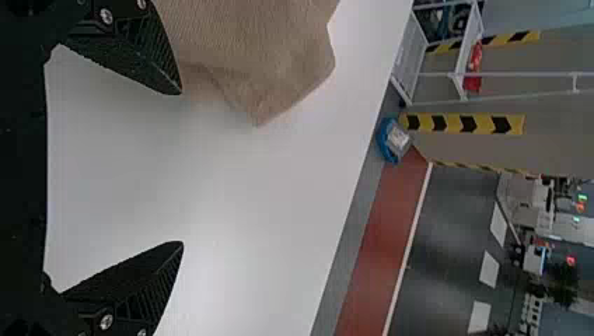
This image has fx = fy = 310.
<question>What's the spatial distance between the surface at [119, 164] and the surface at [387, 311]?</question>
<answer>Around 9.5 feet.</answer>
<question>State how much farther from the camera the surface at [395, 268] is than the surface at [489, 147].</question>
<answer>Around 1.7 feet.</answer>
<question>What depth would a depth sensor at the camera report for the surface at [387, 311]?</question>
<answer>Around 8.7 feet.</answer>
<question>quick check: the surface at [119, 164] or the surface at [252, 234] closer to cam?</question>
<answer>The surface at [119, 164].</answer>
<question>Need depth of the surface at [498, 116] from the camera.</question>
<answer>Around 6.3 feet.</answer>
